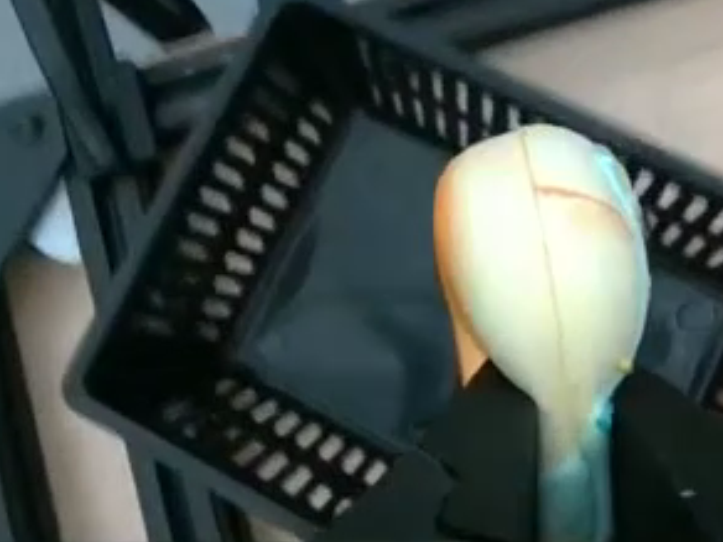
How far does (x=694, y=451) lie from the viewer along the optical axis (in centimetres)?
7.1

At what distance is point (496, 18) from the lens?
8.48 inches

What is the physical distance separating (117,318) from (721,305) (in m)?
0.155

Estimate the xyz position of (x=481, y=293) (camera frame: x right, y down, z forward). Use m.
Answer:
(0.014, 0.003, 0.093)

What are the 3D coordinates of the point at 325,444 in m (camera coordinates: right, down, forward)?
(-0.009, 0.046, 0.218)

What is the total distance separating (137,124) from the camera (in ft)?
0.743

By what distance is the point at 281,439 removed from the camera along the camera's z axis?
209 millimetres

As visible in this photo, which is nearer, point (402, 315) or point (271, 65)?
point (271, 65)

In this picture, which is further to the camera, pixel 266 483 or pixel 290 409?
pixel 290 409

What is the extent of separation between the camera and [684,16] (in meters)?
0.220

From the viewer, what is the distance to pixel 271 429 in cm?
21.3

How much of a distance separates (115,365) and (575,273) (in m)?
0.138

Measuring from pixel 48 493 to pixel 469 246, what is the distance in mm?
197

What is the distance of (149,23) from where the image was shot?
27.3cm

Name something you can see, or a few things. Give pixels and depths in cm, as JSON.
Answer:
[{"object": "black basket", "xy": [303, 310], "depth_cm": 23.7}]

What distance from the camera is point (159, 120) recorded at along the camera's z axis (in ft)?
0.760

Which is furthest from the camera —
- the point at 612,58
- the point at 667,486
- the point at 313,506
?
the point at 612,58

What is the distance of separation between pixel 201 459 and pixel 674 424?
12.8cm
